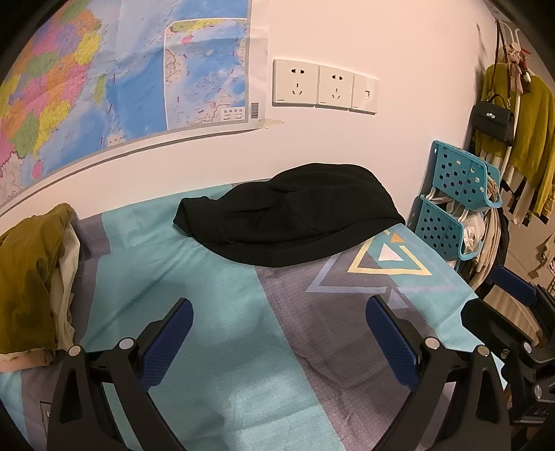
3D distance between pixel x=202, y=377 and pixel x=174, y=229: 253 millimeters
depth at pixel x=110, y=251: 288 millimeters
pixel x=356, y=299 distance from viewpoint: 245 millimeters
